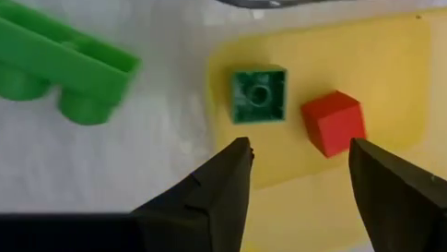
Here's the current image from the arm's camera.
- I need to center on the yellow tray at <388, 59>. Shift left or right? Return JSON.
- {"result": "right"}
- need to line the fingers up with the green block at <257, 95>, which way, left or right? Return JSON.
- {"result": "left"}
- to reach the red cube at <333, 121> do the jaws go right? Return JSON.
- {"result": true}
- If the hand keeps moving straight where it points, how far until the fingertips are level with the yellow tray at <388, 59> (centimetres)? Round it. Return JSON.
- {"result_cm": 13}
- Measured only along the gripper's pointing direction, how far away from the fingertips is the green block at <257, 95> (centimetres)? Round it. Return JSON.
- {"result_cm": 9}
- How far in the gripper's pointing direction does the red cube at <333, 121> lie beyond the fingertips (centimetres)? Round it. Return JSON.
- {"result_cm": 8}
